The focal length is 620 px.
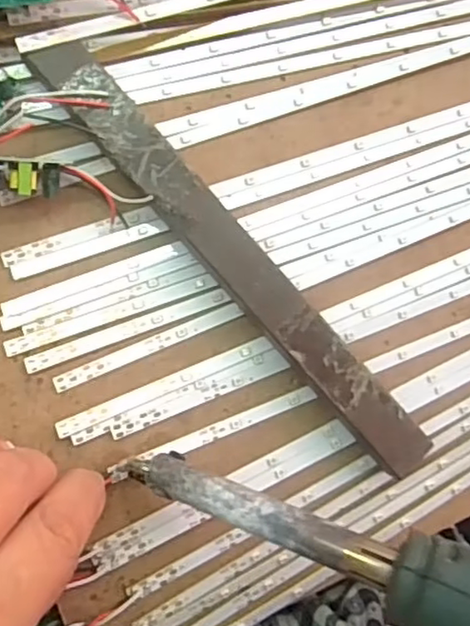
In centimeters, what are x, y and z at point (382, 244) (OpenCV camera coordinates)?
(6.2, -2.9, 26.3)

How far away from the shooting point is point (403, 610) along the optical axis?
0.183 meters

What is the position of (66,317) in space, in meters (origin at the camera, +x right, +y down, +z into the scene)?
(-0.065, 0.002, 0.241)

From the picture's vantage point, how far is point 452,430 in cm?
26.6

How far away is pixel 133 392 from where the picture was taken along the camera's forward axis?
0.804 ft

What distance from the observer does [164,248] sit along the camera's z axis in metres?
0.248

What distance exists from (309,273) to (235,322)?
3.7cm

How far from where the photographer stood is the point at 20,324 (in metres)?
0.238

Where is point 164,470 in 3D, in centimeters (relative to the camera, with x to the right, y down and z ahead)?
(-2.4, 5.3, 21.5)

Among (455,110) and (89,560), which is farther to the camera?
(455,110)

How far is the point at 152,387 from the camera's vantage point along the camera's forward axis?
246 mm

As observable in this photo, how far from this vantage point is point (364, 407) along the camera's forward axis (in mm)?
243

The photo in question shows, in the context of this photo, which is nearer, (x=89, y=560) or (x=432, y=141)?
(x=89, y=560)

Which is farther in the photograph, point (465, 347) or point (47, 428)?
point (465, 347)

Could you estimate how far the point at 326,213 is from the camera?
0.850 ft

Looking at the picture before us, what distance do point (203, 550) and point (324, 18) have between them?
8.80 inches

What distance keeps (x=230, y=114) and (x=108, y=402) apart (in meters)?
0.126

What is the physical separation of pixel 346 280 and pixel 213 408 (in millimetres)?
76

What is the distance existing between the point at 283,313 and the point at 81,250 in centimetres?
8.2

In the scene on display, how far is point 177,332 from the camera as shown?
0.816ft

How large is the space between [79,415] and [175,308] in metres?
0.054
